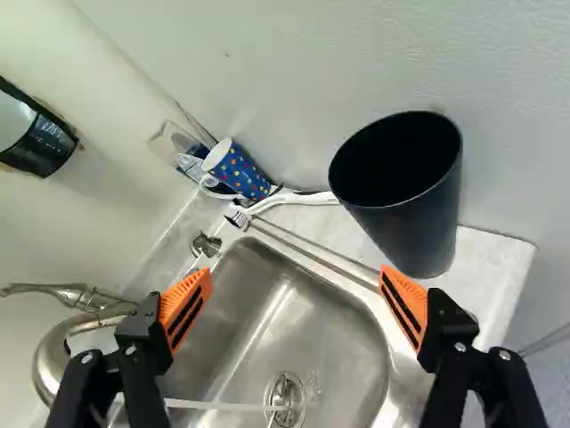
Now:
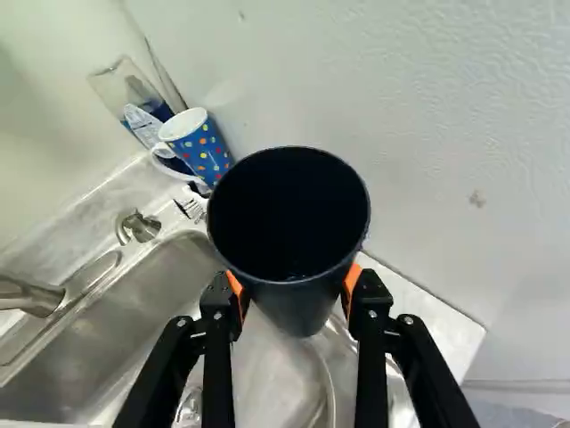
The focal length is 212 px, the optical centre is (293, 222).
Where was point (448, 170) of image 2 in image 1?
[404, 96]
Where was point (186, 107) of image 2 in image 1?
[217, 142]
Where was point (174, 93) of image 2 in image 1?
[206, 134]
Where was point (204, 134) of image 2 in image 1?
[233, 156]
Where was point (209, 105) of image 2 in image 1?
[233, 133]
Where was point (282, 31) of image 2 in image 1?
[254, 52]
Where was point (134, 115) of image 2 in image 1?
[184, 160]
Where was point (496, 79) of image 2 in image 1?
[389, 12]
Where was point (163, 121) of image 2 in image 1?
[203, 158]
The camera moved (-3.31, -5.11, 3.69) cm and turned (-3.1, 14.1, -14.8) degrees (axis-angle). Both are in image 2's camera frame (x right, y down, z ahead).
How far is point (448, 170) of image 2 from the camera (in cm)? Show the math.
Same point in image 1: (404, 96)
Lens distortion: small
Corrected for the turn = (404, 96) rotated by (3.1, -14.1, 14.8) degrees = (373, 119)
Parallax in x = 373 − 448 = -75 px
Pixels from centre = 373 − 293 = 80 px
Depth = (focal length × move right − pixels from centre × move ahead) ÷ parallax = (212 × (-3.31) − 80 × 3.69) ÷ (-75) = (-701.72 − 295.2) ÷ (-75) = -996.92 ÷ (-75) = 13.3 cm
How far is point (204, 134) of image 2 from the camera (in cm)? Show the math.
Same point in image 1: (233, 156)
Lens distortion: small
Corrected for the turn = (233, 156) rotated by (3.1, -14.1, 14.8) degrees = (194, 114)
Parallax in y = 114 − 134 = -20 px
Pixels from centre = 114 − 222 = -108 px
Depth = (focal length × move down − pixels from centre × move ahead) ÷ parallax = (212 × (-5.11) − (-108) × 3.69) ÷ (-20) = (-1083.32 − (-398.52)) ÷ (-20) = -684.8 ÷ (-20) = 34.2 cm
